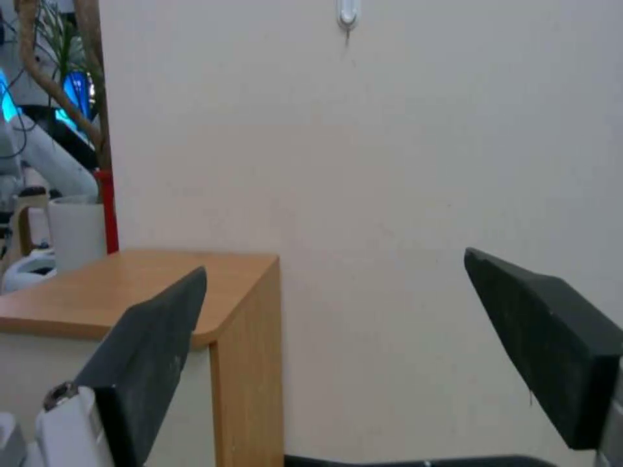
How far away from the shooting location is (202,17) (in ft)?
2.217

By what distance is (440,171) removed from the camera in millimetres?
653

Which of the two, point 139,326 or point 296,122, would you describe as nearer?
point 139,326

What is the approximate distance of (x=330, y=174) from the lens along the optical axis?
2.263 feet

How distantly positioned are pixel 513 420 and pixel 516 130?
1.616 feet

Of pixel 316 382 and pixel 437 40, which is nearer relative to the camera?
pixel 437 40

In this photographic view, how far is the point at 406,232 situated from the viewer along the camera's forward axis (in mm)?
685

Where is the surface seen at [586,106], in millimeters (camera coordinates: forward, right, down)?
(592, 524, -185)

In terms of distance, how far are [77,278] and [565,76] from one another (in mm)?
977

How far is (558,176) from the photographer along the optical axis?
2.034 feet

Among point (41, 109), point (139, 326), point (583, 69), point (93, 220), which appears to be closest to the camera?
point (139, 326)

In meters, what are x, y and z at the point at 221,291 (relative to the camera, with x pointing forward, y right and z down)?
(0.537, -0.154, 0.072)

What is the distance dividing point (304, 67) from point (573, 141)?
0.543 meters

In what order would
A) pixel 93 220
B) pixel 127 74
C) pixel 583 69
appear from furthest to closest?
pixel 93 220 → pixel 127 74 → pixel 583 69

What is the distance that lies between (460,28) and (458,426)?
2.168 feet

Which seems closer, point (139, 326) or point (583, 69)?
point (139, 326)

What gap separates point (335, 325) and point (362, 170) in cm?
28.1

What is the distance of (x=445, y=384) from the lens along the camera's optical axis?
731 mm

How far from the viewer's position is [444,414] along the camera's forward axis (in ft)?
2.442

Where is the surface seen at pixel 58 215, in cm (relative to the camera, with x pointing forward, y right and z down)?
(108.9, -88.9, -5.5)

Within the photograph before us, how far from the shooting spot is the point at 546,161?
619 millimetres

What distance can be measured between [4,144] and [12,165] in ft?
0.252

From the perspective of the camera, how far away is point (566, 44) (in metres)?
0.580
